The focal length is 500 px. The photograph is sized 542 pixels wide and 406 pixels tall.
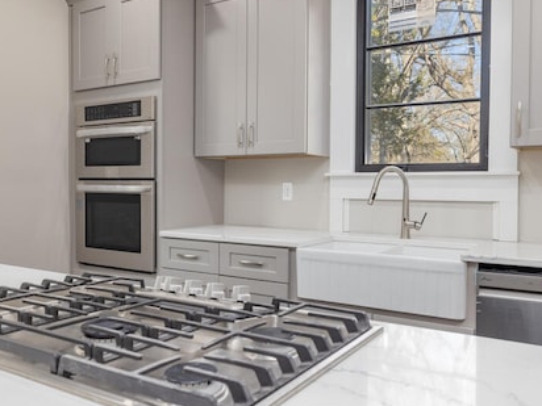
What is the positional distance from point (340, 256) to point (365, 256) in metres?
0.13

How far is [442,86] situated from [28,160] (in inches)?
102

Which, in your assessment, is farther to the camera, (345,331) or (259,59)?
(259,59)

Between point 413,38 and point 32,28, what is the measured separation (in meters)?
2.40

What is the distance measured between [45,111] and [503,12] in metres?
2.83

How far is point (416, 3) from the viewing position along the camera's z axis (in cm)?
283

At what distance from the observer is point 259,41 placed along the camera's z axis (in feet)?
9.65

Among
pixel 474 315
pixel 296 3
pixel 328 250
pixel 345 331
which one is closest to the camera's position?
pixel 345 331

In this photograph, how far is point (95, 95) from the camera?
10.9ft

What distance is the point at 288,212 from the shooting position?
3.24 m

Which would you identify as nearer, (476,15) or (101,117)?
(476,15)

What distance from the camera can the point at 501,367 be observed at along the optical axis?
766 mm

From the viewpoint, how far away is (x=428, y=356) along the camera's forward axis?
2.67ft

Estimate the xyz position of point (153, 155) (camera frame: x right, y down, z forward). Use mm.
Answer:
(-701, -283, 2998)

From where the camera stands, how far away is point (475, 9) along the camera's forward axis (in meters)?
2.67

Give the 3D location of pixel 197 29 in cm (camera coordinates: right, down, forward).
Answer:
(-46, -111, 319)

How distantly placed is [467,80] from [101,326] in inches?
96.1

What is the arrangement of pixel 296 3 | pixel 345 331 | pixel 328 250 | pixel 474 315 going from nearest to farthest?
pixel 345 331 < pixel 474 315 < pixel 328 250 < pixel 296 3

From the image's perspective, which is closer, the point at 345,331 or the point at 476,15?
the point at 345,331

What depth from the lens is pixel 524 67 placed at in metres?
2.16

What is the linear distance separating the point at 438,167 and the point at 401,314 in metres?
1.00

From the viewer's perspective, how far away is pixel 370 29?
2988 millimetres

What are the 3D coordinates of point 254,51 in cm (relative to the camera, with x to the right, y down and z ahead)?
(-10, -90, 297)
